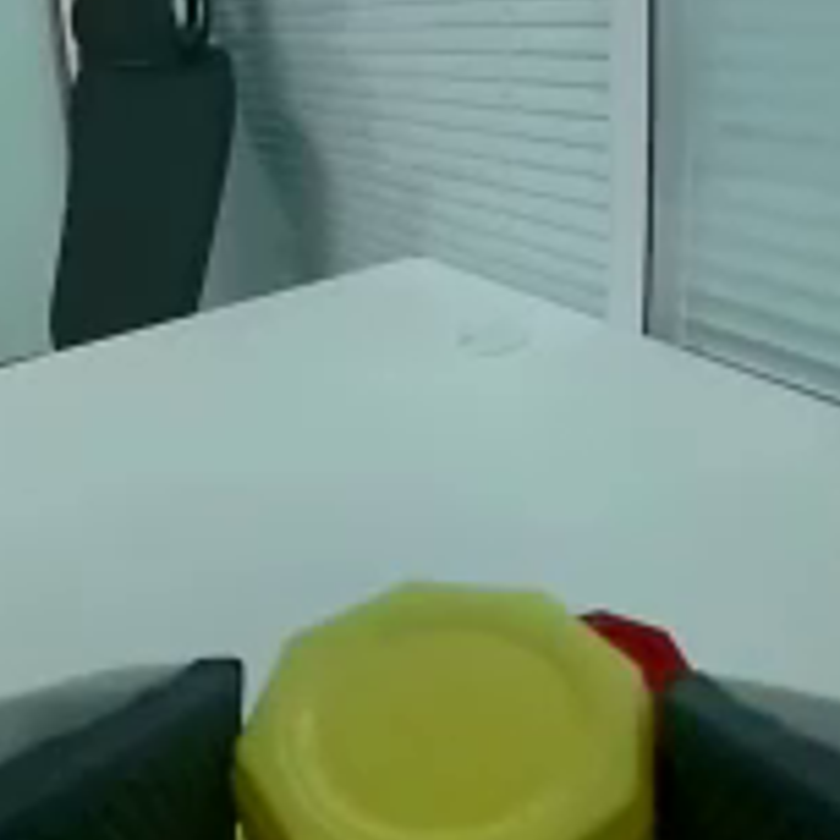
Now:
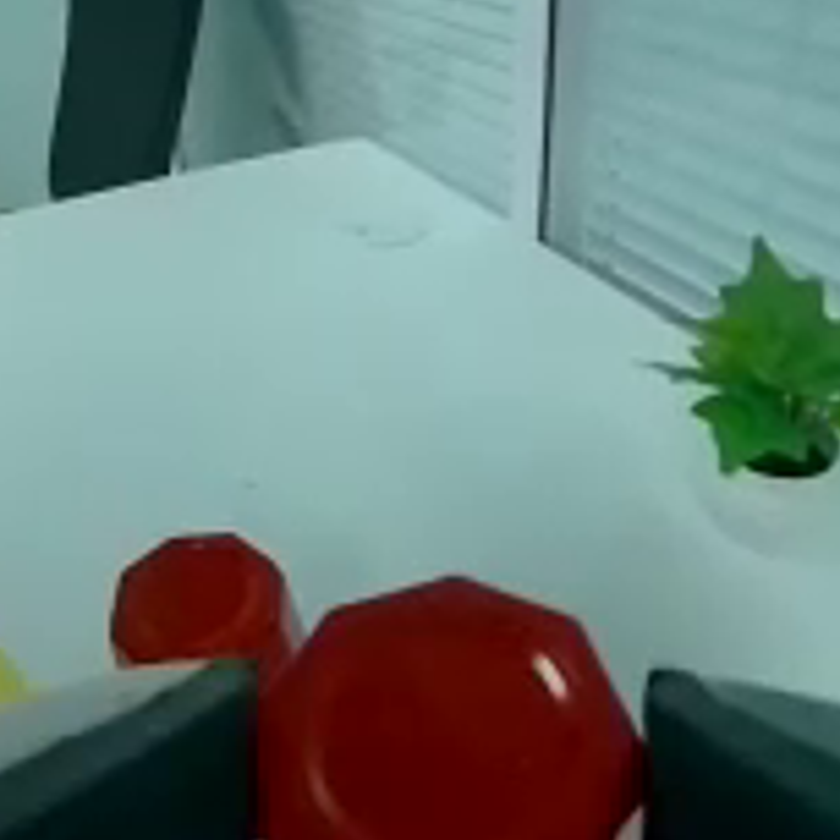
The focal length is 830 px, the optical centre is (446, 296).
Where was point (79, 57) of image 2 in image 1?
[86, 202]
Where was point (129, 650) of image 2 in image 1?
hidden
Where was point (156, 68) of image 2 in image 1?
[186, 203]
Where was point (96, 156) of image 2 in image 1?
[118, 297]
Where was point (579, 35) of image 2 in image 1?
[667, 129]
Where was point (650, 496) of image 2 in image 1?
out of view
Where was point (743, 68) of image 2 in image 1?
out of view
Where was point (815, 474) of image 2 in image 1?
out of view
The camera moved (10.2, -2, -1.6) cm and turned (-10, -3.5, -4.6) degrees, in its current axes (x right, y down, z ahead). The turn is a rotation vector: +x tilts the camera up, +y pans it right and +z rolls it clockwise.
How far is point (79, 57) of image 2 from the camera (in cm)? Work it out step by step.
In image 1: (86, 202)
Lens distortion: too large to triangulate
Estimated depth ≈ 112.9 cm
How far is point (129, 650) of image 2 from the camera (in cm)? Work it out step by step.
In image 1: hidden, so can't triangulate
Estimated depth ≈ 19.4 cm
